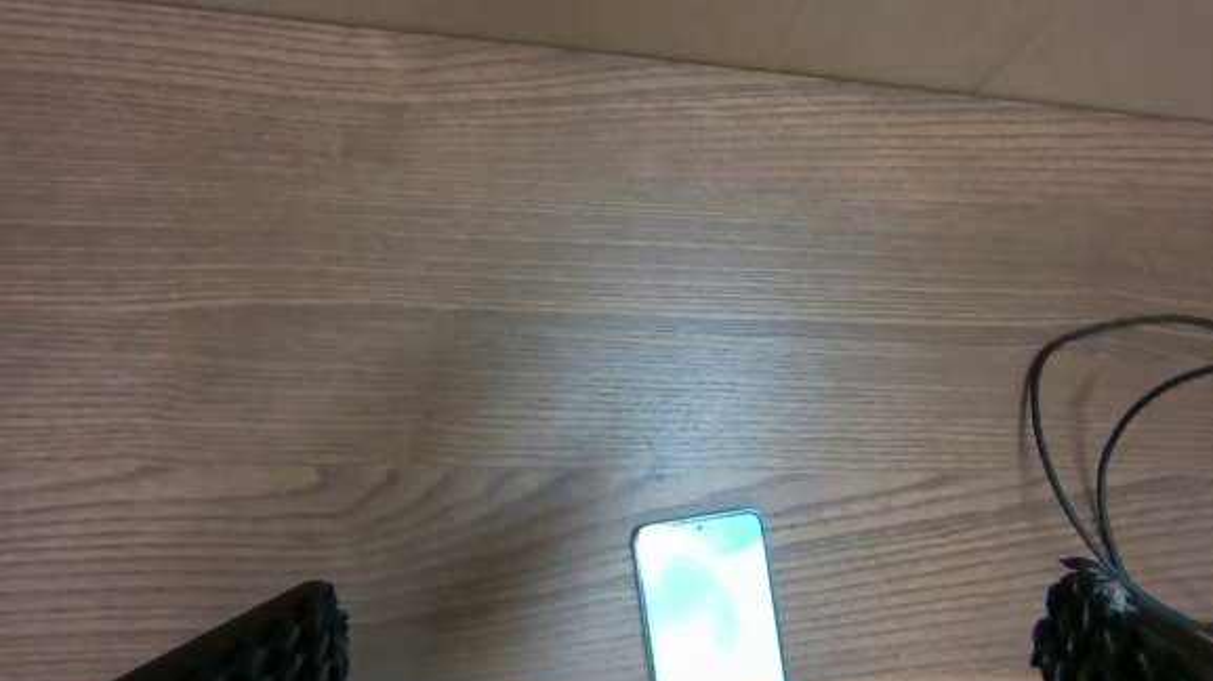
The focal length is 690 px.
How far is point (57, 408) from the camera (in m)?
0.35
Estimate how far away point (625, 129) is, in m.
0.42
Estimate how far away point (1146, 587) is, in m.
0.44
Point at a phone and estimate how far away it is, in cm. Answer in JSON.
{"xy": [703, 562], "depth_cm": 38.6}
